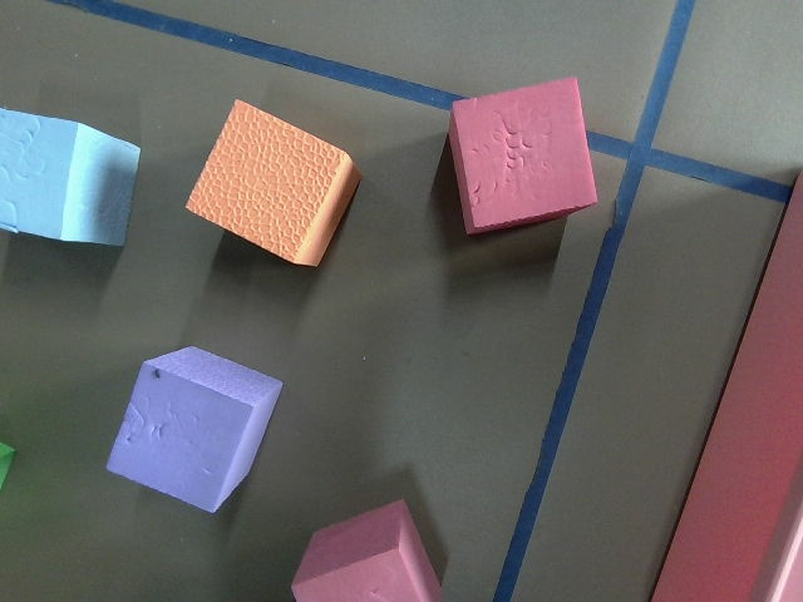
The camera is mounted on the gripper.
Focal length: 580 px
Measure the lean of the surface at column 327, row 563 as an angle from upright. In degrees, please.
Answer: 4
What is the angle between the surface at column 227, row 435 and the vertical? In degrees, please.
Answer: 87
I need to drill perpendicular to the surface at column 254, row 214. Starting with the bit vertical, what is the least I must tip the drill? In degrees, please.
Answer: 2
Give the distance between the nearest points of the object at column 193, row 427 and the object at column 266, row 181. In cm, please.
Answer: 7
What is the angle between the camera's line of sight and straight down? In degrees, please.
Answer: 4
